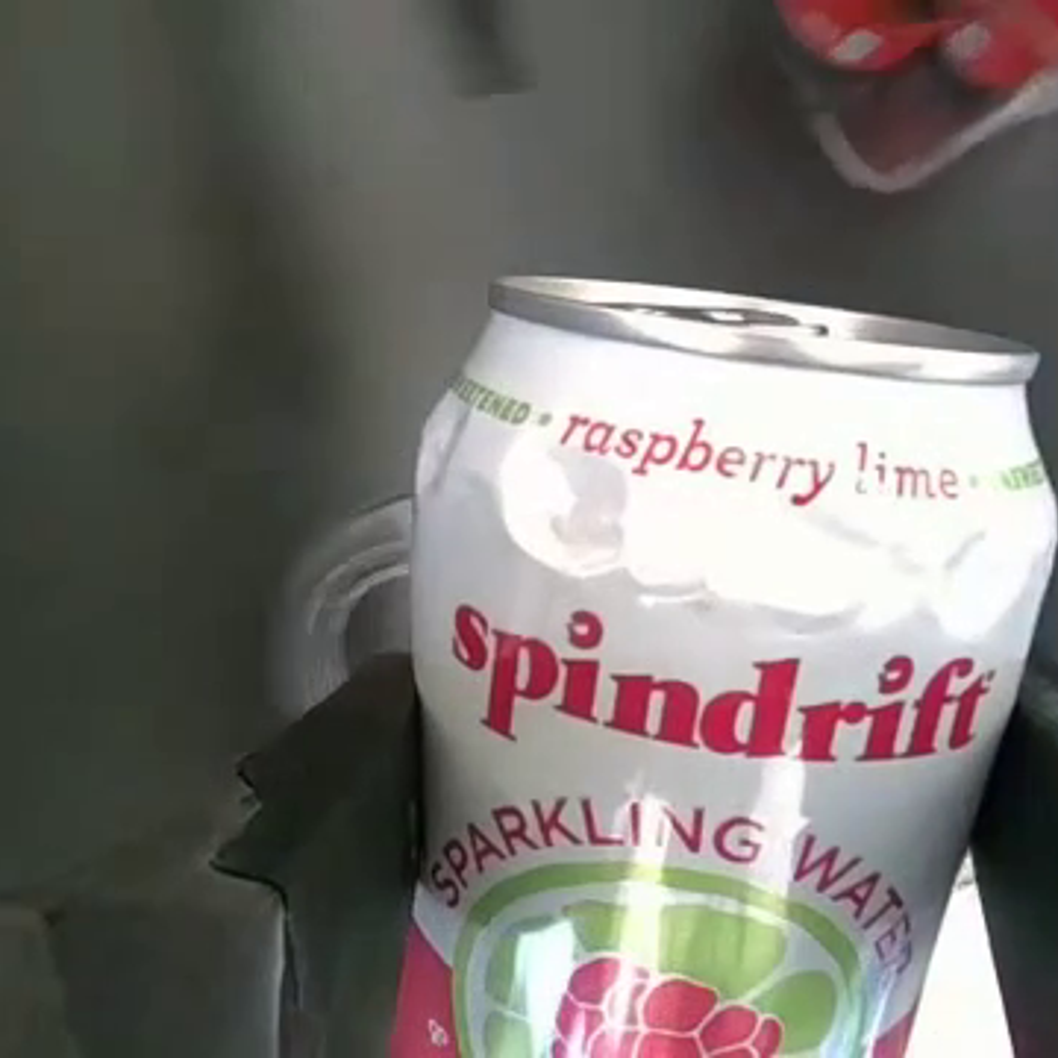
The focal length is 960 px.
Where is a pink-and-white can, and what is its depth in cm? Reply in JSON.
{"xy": [730, 633], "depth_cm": 7.5}
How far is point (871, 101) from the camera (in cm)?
38.1
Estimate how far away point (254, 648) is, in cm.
29.3
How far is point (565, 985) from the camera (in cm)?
8.6
